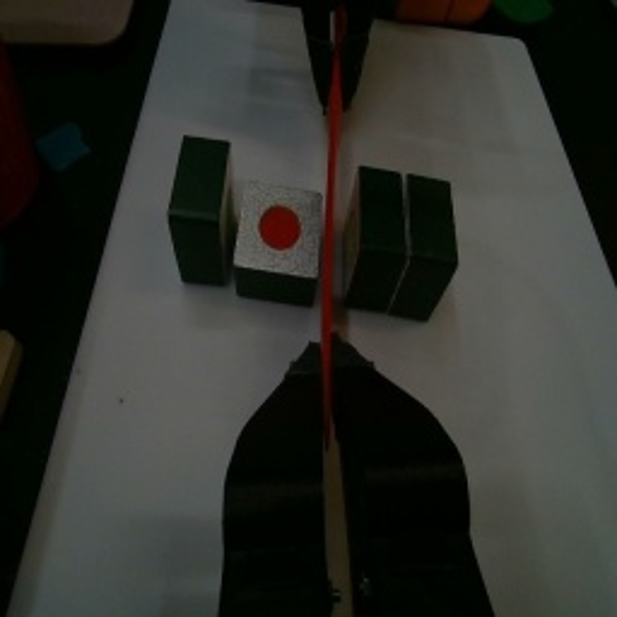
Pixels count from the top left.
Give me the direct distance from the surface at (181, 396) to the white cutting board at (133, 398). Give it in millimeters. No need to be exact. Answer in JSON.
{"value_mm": 18}
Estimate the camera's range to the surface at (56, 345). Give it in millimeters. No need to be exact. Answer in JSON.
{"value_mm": 146}
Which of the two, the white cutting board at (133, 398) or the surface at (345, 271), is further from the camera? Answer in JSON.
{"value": "surface at (345, 271)"}
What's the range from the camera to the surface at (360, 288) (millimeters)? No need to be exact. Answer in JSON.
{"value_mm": 151}
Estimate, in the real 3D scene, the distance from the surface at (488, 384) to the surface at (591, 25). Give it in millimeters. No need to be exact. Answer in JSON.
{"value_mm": 251}
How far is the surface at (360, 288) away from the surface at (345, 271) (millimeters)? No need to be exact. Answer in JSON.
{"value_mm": 12}
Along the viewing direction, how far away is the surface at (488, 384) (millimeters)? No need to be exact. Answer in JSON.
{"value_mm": 150}
